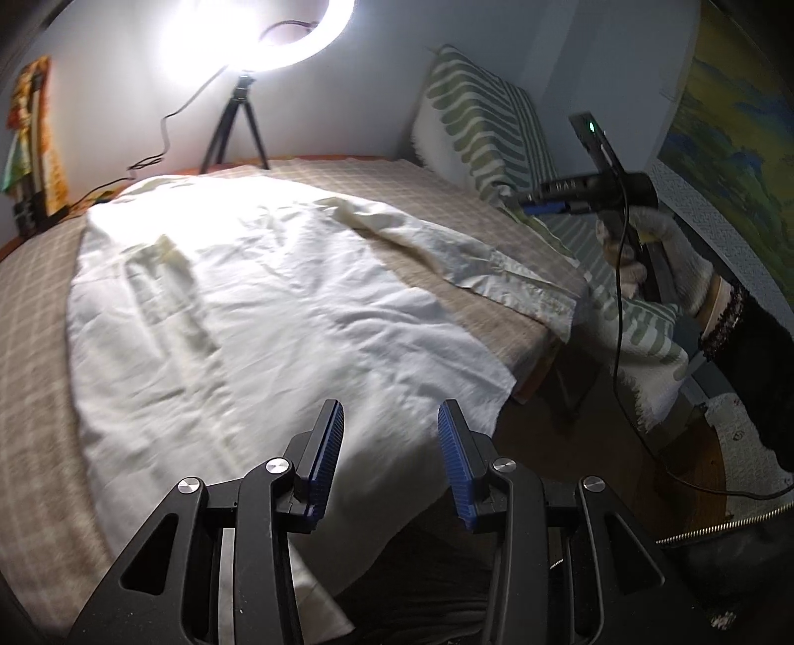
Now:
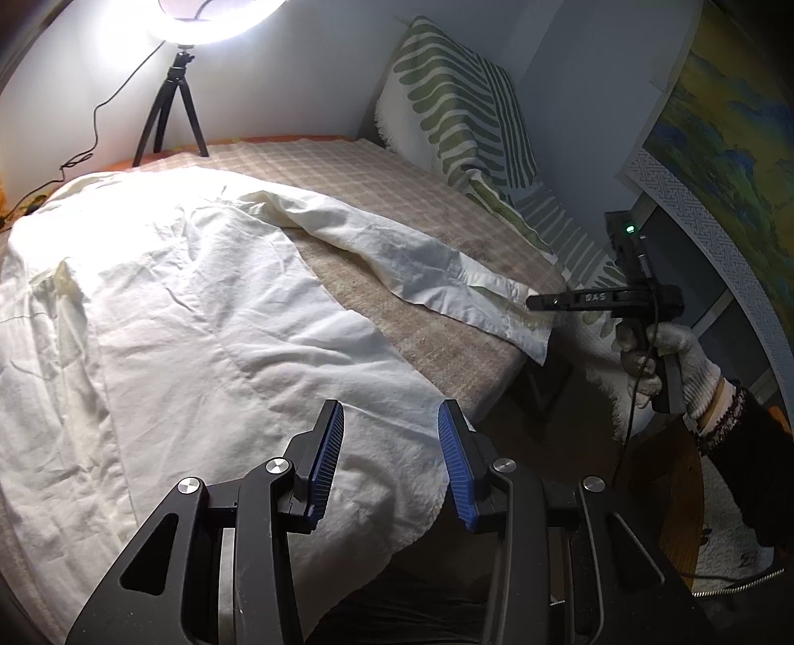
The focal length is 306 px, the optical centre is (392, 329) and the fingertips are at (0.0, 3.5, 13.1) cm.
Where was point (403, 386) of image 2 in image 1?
[459, 340]
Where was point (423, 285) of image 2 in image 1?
[469, 272]
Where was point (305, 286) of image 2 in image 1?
[377, 269]
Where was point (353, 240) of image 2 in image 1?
[412, 237]
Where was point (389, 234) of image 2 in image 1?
[440, 233]
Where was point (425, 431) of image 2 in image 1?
[478, 374]
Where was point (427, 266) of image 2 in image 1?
[472, 257]
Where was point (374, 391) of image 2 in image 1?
[438, 341]
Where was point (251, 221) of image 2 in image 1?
[326, 220]
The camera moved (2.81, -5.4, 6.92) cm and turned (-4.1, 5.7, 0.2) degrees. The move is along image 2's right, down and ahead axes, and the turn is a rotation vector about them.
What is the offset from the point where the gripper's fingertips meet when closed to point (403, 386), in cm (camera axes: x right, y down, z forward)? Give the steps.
Same point in image 1: (459, 340)
Lens distortion: small
Corrected for the turn = (459, 340) rotated by (4.1, -5.7, -0.2) degrees = (428, 318)
Disparity in y = 318 - 386 = -68 px
Pixels from centre = 318 - 329 = -11 px
Depth = (focal length × move down - pixels from centre × move ahead) / disparity = (306 × (-5.4) - (-11) × 6.92) / (-68) = (-1652.4 - (-76.12)) / (-68) = -1576.28 / (-68) = 23.2 cm
Right of the camera = (x - centre x) × depth / focal length = (403 - 392) × 23.2 / 306 = 0.8 cm
Down from the camera = (y - centre y) × depth / focal length = (386 - 329) × 23.2 / 306 = 4.3 cm
Offset = (right, down, depth) - fingertips = (0.8, 4.3, 23.2) - (0.0, 3.5, 13.1) = (0.8, 0.8, 10.1) cm
Would closing now pinch that exact spot? no
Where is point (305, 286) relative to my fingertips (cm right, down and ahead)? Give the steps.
Same point in image 1: (377, 269)
Lens distortion: small
Corrected for the turn = (377, 269) rotated by (4.1, -5.7, -0.2) degrees = (345, 245)
Disparity in y = 245 - 286 = -41 px
Pixels from centre = 245 - 329 = -84 px
Depth = (focal length × move down - pixels from centre × move ahead) / disparity = (306 × (-5.4) - (-84) × 6.92) / (-41) = (-1652.4 - (-581.28)) / (-41) = -1071.12 / (-41) = 26.1 cm
Right of the camera ≈ -7.6 cm
Down from the camera ≈ -3.9 cm
Offset = (right, down, depth) - fingertips = (-7.6, -3.9, 26.1) - (0.0, 3.5, 13.1) = (-7.6, -7.4, 13.0) cm
Would closing now pinch that exact spot? no
